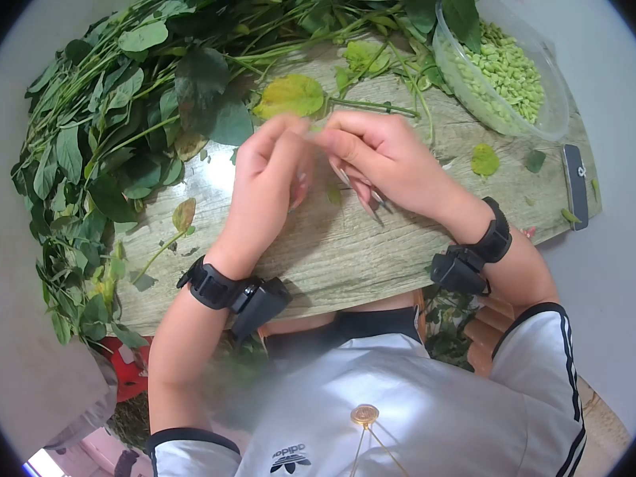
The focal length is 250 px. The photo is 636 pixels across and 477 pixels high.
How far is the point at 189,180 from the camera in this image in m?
0.250

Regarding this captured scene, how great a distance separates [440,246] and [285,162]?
0.190m

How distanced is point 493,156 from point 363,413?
1.117ft

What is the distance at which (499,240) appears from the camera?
0.187 meters

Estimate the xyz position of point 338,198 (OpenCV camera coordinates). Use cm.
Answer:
(2.1, -4.0, 24.7)

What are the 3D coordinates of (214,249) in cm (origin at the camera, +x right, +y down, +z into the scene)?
(-8.8, 0.9, 19.5)

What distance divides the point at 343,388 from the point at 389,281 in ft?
0.475

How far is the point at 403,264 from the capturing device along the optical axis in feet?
0.821

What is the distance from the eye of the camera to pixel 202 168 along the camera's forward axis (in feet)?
0.819

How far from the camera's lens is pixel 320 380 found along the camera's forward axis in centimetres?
27.9

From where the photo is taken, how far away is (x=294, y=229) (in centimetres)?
25.1

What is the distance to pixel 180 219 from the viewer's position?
0.828ft

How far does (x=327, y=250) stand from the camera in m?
0.252

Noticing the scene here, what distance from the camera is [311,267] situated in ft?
0.835

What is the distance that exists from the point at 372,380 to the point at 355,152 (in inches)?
10.28

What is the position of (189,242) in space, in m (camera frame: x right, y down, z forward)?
(-0.150, 0.005, 0.256)
